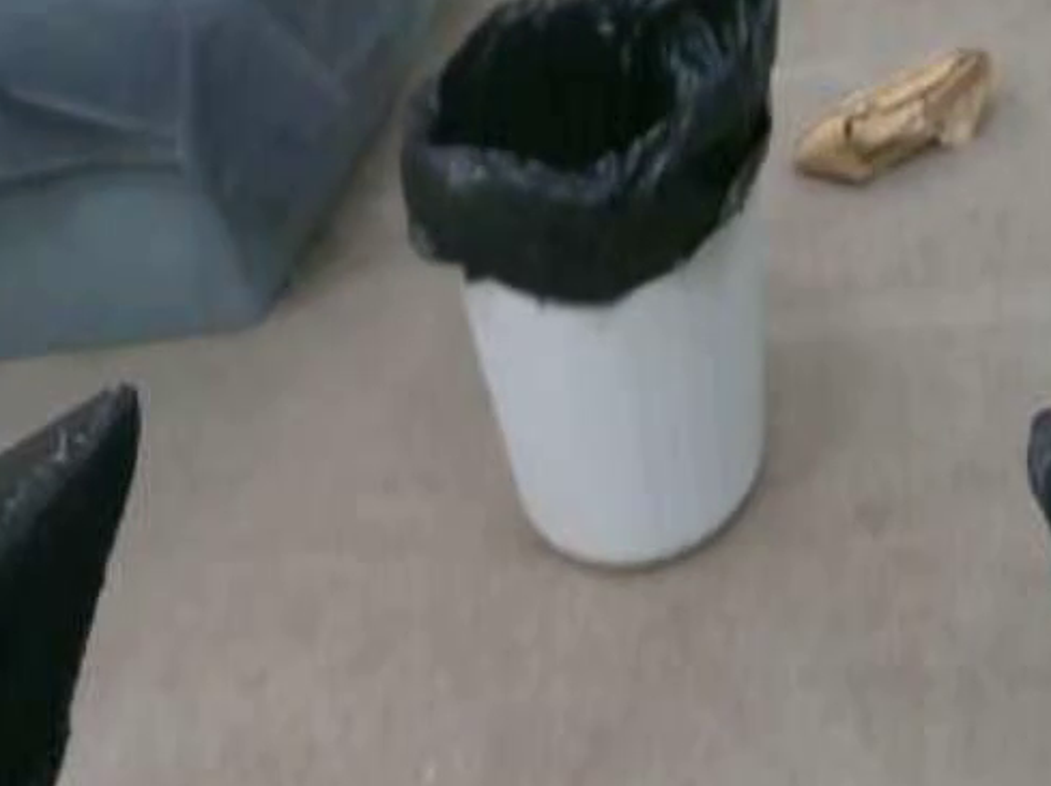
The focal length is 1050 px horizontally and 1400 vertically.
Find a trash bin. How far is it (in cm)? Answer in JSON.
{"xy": [635, 198], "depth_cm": 59.8}
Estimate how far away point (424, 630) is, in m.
0.777
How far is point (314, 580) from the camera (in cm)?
84.3
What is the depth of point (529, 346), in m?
0.690
